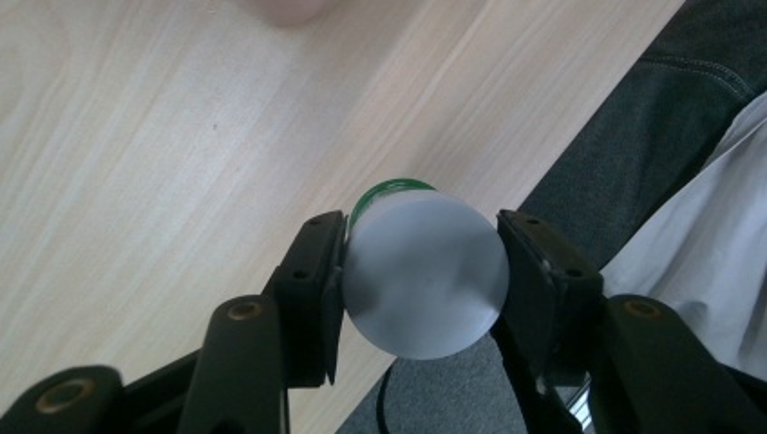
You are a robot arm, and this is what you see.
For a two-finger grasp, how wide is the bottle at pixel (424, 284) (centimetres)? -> Maybe 3.9 centimetres.
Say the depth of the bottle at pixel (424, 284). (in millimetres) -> Maybe 91 millimetres.
